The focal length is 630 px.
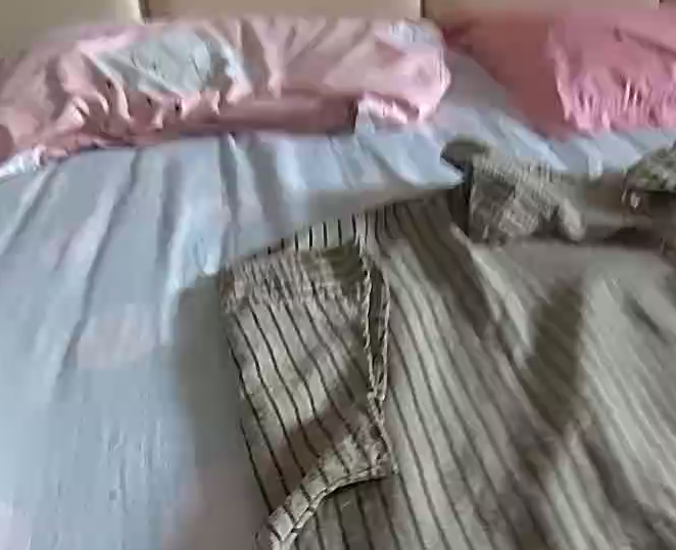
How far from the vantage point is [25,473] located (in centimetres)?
30.6

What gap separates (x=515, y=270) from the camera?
41.2 cm

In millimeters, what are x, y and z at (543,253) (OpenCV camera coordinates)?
(141, -20, 429)

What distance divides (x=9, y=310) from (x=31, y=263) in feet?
0.208

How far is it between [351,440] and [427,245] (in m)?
0.186

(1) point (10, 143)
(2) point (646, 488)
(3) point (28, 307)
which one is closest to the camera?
(2) point (646, 488)

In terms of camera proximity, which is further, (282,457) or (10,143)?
(10,143)

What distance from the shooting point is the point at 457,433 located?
0.311m

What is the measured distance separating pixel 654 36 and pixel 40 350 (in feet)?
2.679

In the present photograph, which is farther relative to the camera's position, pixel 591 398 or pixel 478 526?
pixel 591 398

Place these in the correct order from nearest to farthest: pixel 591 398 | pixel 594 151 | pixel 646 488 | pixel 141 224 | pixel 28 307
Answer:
pixel 646 488 < pixel 591 398 < pixel 28 307 < pixel 141 224 < pixel 594 151

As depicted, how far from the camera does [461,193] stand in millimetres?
486

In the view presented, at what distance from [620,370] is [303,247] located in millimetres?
226

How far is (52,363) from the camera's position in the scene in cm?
38.1

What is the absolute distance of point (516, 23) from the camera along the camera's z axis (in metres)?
0.836

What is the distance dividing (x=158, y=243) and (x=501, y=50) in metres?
0.577

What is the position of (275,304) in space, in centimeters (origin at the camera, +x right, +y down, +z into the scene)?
(-3.9, 1.8, 40.0)

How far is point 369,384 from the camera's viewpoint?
32.7 cm

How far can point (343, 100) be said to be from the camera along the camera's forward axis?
690mm

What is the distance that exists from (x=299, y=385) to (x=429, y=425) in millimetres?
73

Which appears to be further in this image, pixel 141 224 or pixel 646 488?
pixel 141 224

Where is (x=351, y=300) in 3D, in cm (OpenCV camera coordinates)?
(0.8, 1.5, 39.0)

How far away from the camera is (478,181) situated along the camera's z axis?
47.1cm
